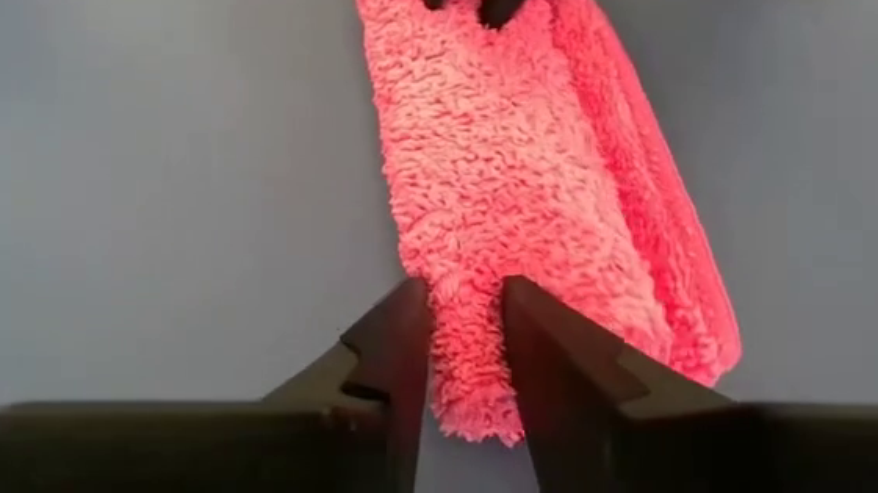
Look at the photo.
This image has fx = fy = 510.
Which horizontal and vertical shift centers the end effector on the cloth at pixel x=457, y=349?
0.2cm left / 0.8cm down.
